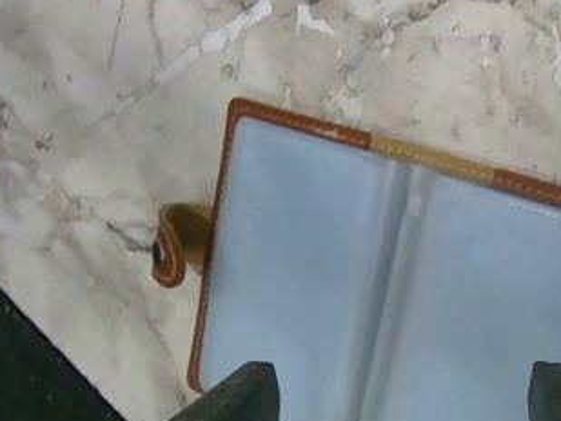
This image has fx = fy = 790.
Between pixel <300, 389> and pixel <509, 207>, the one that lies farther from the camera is pixel <300, 389>.
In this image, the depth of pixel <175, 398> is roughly 0.308 m.
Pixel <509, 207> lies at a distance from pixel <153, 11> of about 0.169 m.
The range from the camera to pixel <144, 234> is 0.319 m.
